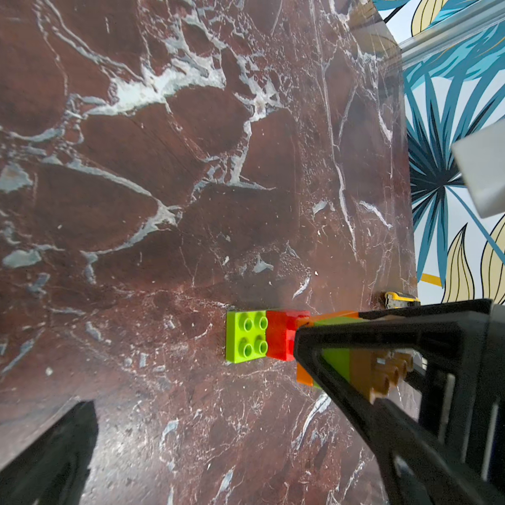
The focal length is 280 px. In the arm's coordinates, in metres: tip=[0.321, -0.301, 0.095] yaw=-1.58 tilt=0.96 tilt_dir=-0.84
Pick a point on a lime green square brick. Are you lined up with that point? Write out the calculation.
Lime green square brick: at (246, 325)
Spot straight below the gripper: (125, 367)
Gap right in the picture ≈ 0.081 m
Gap up in the picture ≈ 0.014 m
Picture right, in the arm's axes = (cos(yaw), sin(yaw)) = (cos(-1.58), sin(-1.58)) = (-0.009, -1.000)
Picture up, in the arm's axes = (-sin(yaw), cos(yaw)) = (1.000, -0.009)
Move = gap right × picture right + gap up × picture up = 0.081 × (-0.009, -1.000) + 0.014 × (1.000, -0.009) = (0.013, -0.081) m
Target = tip + move = (0.321, -0.301) + (0.013, -0.081) = (0.334, -0.382) m
Length of the move = √(0.013² + (-0.081)²) = 0.082 m
Lined up (within 0.02 m)? 0.082 ≥ 0.02, so no
